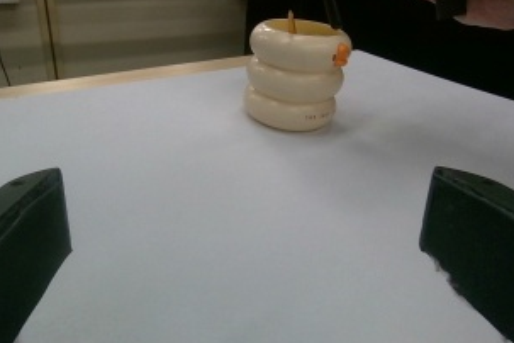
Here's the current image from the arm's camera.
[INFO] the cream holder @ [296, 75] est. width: 9.3 cm.
